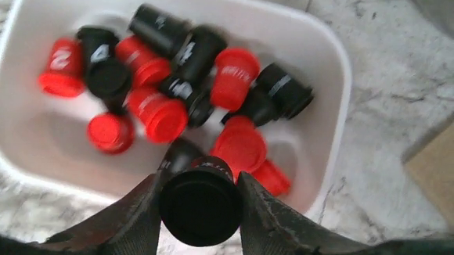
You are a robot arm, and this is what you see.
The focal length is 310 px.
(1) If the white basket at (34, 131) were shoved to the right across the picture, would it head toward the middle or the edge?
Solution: the middle
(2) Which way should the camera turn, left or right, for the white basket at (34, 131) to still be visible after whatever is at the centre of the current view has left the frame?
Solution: left
